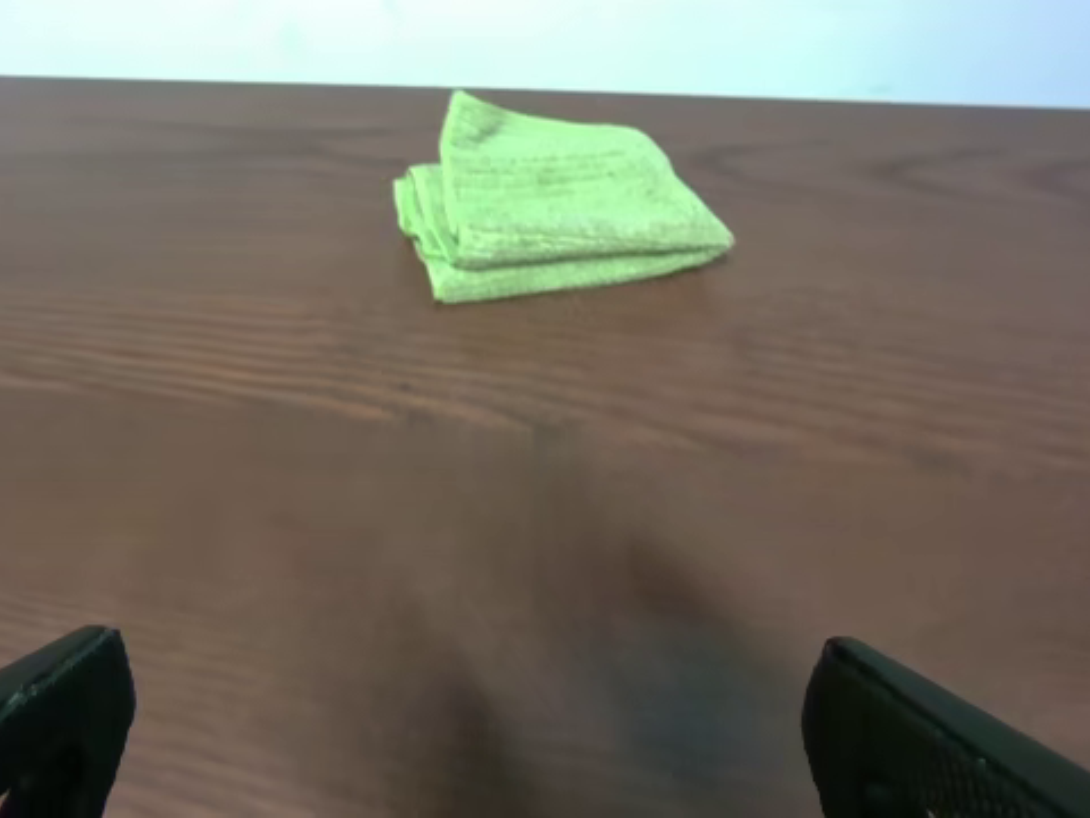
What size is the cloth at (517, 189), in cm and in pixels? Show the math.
Real size ≈ 15.5 cm
Edge pixels: (396, 205), (671, 169)
Apparent size = √((671 − 396)² + (205 − 169)²) = 277 px
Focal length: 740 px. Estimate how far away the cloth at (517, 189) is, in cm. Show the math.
Distance from the camera = focal length × real size ÷ apparent size = 740 × 15.5 ÷ 277 = 41.4 cm
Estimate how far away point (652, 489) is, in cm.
30.2
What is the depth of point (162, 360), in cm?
36.7
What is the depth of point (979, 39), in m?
0.508
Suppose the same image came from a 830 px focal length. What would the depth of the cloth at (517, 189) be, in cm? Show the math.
Distance from the camera = focal length × real size ÷ apparent size = 830 × 15.5 ÷ 277 = 46.4 cm
